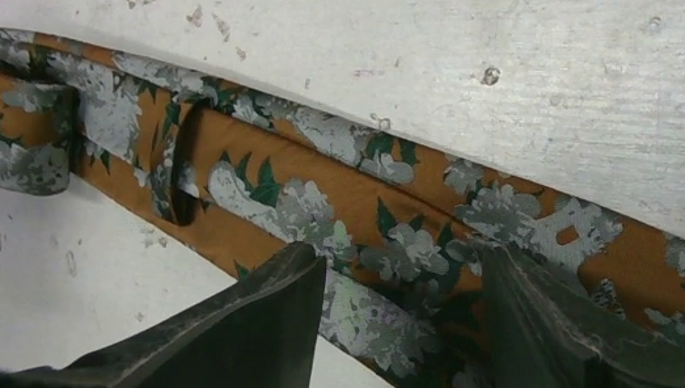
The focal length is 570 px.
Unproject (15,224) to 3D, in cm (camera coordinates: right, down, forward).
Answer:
(-16.0, 1.5, 30.1)

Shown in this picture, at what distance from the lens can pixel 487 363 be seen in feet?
0.492

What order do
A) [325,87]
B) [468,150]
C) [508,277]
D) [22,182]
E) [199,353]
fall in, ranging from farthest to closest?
[22,182] > [325,87] > [468,150] > [508,277] > [199,353]

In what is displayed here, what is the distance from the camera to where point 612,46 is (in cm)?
13.4

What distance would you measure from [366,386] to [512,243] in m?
0.068

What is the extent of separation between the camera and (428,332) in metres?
0.160

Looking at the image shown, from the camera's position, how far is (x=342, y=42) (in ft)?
0.600

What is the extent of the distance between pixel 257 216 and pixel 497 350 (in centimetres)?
9.1

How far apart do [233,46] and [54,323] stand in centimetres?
16.3

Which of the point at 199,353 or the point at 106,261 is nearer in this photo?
the point at 199,353

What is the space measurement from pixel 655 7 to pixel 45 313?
0.285 metres

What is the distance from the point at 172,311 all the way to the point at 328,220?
0.091 m

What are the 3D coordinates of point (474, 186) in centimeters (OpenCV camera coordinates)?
(3.6, -0.2, 15.3)

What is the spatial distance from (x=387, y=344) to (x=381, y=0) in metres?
0.104

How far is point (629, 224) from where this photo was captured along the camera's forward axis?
130mm

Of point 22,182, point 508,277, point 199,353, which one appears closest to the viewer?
point 199,353

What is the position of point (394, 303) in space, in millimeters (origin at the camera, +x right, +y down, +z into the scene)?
(16, 32, 166)

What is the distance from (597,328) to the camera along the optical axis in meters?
0.084

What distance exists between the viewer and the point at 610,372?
62 mm

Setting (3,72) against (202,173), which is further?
(3,72)

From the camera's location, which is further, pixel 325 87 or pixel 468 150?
pixel 325 87

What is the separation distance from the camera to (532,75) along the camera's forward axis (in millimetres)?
146

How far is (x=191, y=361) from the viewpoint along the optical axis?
0.076 m
